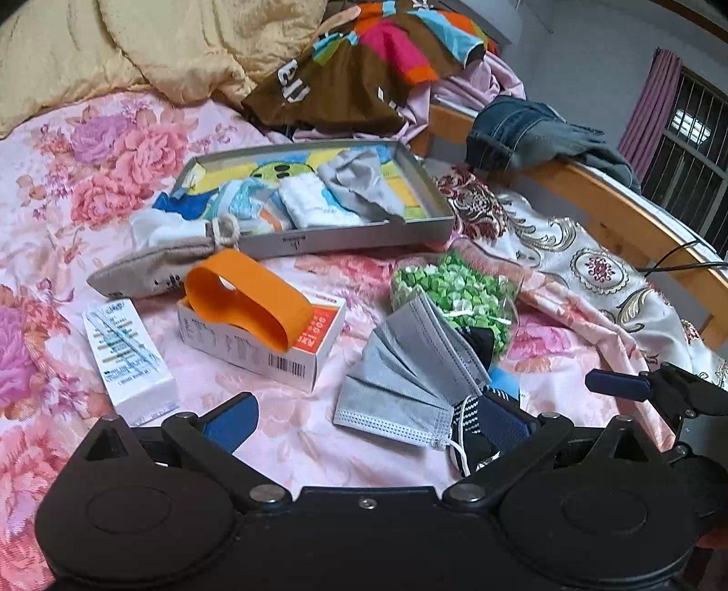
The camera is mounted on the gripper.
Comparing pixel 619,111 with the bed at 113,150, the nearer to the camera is the bed at 113,150.
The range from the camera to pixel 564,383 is 11.0 inches.
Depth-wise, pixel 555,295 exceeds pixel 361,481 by 5.6 inches.
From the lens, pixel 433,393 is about 9.4 inches away.
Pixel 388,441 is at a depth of 8.9 inches.
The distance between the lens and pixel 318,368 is 9.9 inches.
